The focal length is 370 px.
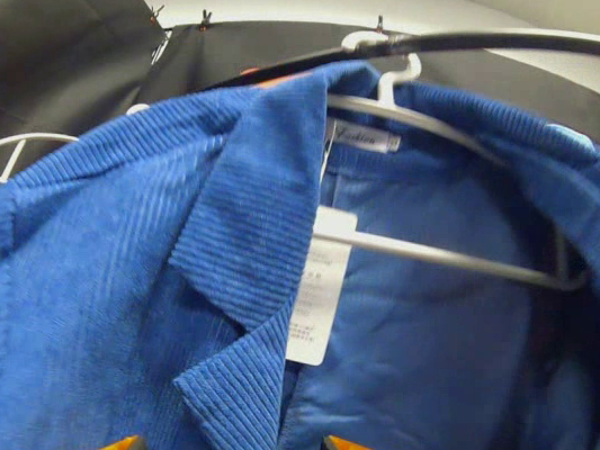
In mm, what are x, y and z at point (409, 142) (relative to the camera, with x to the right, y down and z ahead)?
(69, -59, 213)

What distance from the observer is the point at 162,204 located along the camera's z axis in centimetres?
16.4

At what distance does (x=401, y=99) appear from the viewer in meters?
0.222

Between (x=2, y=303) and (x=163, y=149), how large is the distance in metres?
0.123

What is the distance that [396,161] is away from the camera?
0.213 m

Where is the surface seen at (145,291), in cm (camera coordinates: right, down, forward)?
(-7.0, 3.4, 15.1)

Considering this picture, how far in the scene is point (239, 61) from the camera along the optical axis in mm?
917

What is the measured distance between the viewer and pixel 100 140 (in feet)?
0.588

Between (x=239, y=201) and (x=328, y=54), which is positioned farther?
(x=328, y=54)

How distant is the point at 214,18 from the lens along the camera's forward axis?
106.1 cm

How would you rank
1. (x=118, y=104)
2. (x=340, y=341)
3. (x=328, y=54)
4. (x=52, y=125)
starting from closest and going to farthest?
(x=340, y=341)
(x=328, y=54)
(x=52, y=125)
(x=118, y=104)

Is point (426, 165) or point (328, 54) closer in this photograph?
point (426, 165)

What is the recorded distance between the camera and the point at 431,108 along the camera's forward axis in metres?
0.211

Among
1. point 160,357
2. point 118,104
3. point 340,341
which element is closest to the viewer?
point 160,357

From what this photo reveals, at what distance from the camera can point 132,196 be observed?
6.47 inches

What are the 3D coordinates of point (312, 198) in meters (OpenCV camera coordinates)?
(0.006, -0.014, 0.161)

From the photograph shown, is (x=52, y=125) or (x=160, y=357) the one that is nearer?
(x=160, y=357)

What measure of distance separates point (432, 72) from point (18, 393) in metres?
0.993

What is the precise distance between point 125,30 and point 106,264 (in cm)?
103.6

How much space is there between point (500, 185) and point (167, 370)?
22.7cm

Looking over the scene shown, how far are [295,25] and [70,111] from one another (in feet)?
2.325

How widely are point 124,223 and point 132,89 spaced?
0.962 metres

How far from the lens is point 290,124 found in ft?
0.551
